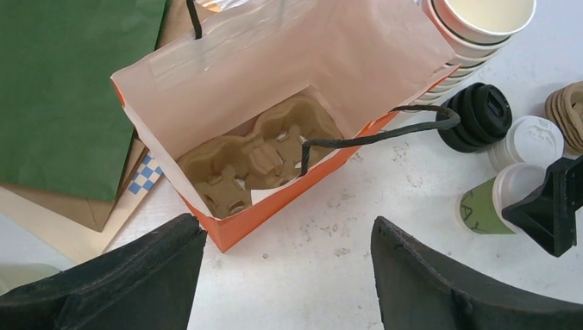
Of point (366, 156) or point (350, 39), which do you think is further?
point (366, 156)

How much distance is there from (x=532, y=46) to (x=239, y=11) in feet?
1.989

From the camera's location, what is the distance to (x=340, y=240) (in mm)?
494

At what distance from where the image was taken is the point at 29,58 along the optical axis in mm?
429

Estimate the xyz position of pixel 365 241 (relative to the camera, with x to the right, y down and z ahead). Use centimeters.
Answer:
(10.0, 10.4, 50.0)

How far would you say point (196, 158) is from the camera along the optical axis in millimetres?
432

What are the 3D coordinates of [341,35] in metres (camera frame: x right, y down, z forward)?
(0.049, -0.125, 0.366)

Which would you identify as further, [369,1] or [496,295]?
[369,1]

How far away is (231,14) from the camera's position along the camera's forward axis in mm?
258

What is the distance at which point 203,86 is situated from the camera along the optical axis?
31.3 cm

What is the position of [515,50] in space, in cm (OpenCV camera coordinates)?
(38.4, -19.6, 63.7)

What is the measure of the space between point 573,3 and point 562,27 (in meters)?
0.064

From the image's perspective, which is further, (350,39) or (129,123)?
(129,123)

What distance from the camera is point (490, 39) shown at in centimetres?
30.1

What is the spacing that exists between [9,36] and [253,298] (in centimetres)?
41.5

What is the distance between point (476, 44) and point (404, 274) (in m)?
0.277

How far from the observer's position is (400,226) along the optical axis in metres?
0.515

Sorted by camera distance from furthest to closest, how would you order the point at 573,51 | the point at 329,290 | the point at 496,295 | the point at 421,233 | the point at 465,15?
the point at 573,51
the point at 421,233
the point at 329,290
the point at 465,15
the point at 496,295

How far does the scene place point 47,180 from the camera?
40.7 centimetres

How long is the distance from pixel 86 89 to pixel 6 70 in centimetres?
8.9

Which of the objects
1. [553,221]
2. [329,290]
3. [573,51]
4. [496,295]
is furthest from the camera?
[573,51]

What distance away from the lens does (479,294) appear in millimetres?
71

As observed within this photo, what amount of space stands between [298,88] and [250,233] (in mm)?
194
